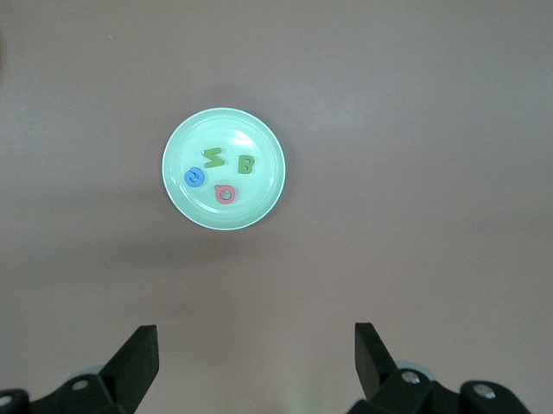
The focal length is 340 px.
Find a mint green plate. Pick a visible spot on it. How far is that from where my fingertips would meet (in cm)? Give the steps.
Where the fingertips would meet: at (256, 329), depth: about 16.4 cm
Mint green plate: at (223, 168), depth: about 56.0 cm
Forward = object depth - fingertip depth = 56.0 - 16.4 = 39.6 cm
Right of the fingertips: about -8.1 cm
Down from the fingertips: about -12.6 cm
Distance = sqrt(forward^2 + right^2 + down^2) = sqrt(39.6^2 + (-8.1)^2 + (-12.6)^2) = 42.3 cm
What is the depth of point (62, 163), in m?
0.548
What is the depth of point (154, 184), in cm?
56.2
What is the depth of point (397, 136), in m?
0.567
